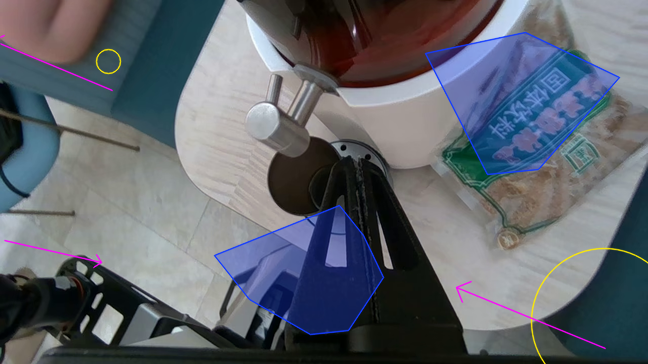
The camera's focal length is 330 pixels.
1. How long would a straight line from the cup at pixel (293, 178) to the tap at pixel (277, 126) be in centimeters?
10.9
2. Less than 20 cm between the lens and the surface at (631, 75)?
Nope.
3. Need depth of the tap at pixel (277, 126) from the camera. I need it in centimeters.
20.1
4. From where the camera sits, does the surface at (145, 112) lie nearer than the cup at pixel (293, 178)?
Nope.
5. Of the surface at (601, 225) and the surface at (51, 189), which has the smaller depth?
surface at (601, 225)
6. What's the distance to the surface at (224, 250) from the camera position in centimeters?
139.1
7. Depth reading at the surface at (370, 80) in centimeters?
21.3
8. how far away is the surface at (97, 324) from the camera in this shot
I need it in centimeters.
64.4
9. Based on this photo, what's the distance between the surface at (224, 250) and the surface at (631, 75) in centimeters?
135.2
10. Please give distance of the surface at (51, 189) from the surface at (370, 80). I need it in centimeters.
230.2
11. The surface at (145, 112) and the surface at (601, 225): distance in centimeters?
116.0
